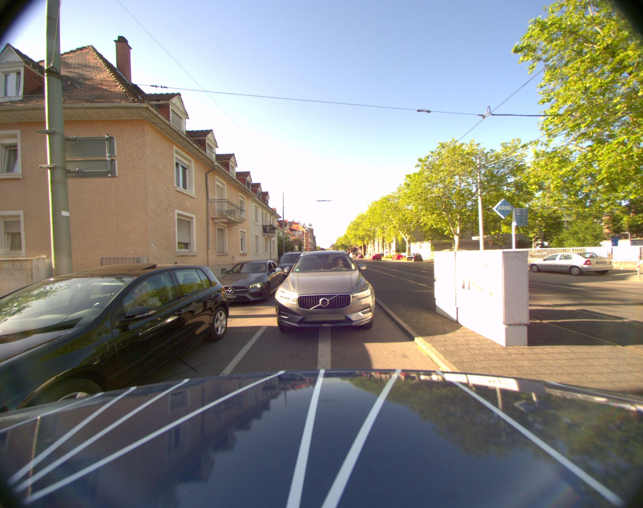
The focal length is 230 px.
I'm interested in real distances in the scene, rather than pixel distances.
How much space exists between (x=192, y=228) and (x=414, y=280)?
41.2ft

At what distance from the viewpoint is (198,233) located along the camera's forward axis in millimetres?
13009

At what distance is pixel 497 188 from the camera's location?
27.4 meters

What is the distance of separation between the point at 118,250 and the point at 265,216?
20174 millimetres

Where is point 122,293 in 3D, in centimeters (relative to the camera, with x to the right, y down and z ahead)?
(-237, 43, 267)

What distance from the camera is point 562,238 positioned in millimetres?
24373

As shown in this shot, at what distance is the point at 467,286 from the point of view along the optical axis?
3998 millimetres

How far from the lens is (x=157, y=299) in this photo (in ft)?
10.0

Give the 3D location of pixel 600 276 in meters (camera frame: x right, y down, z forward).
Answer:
(16.53, 1.18, 13.44)

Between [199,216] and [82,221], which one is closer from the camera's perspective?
[82,221]

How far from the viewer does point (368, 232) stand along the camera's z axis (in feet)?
235

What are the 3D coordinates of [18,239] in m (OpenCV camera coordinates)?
(-13.09, -0.73, 9.72)

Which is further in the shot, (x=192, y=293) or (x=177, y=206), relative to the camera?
(x=177, y=206)

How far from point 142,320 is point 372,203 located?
6399 centimetres

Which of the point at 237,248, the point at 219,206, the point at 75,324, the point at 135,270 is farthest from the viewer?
the point at 237,248

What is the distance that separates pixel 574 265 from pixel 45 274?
24.0 metres

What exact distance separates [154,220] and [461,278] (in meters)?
11.4

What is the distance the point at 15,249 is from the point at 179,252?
20.2 feet

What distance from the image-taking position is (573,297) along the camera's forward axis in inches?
274

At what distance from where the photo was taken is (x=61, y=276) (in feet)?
19.2

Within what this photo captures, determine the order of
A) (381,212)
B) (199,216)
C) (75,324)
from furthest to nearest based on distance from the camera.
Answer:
(381,212) → (199,216) → (75,324)

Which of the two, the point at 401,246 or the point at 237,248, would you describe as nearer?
the point at 237,248

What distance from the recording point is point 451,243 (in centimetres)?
4361
